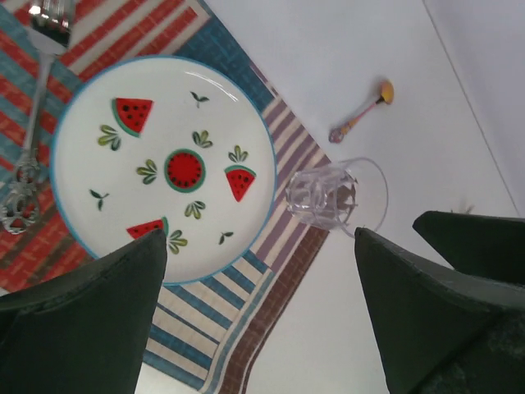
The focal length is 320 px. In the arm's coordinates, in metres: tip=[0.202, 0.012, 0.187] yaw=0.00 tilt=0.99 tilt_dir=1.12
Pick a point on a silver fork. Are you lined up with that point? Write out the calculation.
Silver fork: at (52, 16)
Spot straight below the gripper: (159, 214)
Error right in the picture: about -0.080 m
Error up in the picture: about 0.158 m
Picture right, in the arm's axes = (cos(yaw), sin(yaw)) = (cos(0.00), sin(0.00)) = (1.000, 0.000)
Picture up, in the arm's axes = (-sin(yaw), cos(yaw)) = (0.000, 1.000)
Move = error right * picture right + error up * picture up = -0.080 * (1.000, 0.000) + 0.158 * (0.000, 1.000) = (-0.080, 0.158) m
New position = tip + move = (0.202, 0.012) + (-0.080, 0.158) = (0.122, 0.170) m
Length of the move = sqrt((-0.080)^2 + 0.158^2) = 0.177 m
Lined up (within 0.02 m)? 0.177 >= 0.02, so no
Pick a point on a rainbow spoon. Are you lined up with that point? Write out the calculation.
Rainbow spoon: at (338, 133)
Spot straight below the gripper: (159, 214)
Error right in the picture: about 0.238 m
Error up in the picture: about 0.097 m
Picture right, in the arm's axes = (cos(yaw), sin(yaw)) = (cos(0.00), sin(0.00)) = (1.000, 0.000)
Picture up, in the arm's axes = (-sin(yaw), cos(yaw)) = (0.000, 1.000)
Move = error right * picture right + error up * picture up = 0.238 * (1.000, 0.000) + 0.097 * (0.000, 1.000) = (0.238, 0.097) m
New position = tip + move = (0.202, 0.012) + (0.238, 0.097) = (0.440, 0.109) m
Length of the move = sqrt(0.238^2 + 0.097^2) = 0.257 m
Lined up (within 0.02 m)? 0.257 >= 0.02, so no
